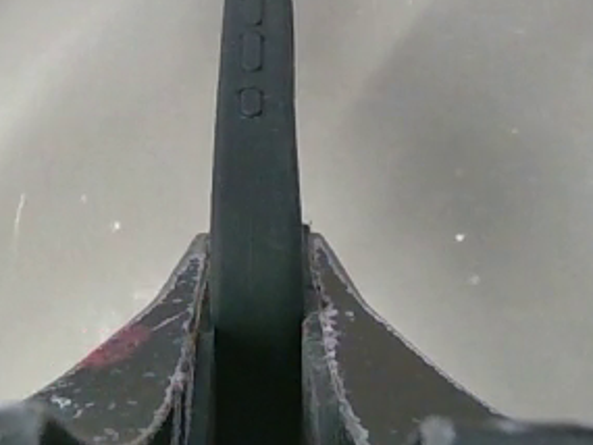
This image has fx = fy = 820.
Comparing pixel (535, 279) with pixel (138, 306), the object at greater depth is pixel (138, 306).
Seen from the camera, pixel (542, 13) lies at a depth of 30.1 centimeters.
The scene depth at pixel (477, 161) is 29.8 centimeters.
Checking pixel (433, 146) against pixel (169, 360), the one with less depth is pixel (169, 360).
The scene depth at pixel (254, 252) is 10.4 centimeters.
In the real scene, pixel (477, 161) and pixel (433, 146) are separated by 1.7 centimeters, point to point.
The direct distance between pixel (169, 360) and pixel (542, 13) works out to 25.3 centimeters.
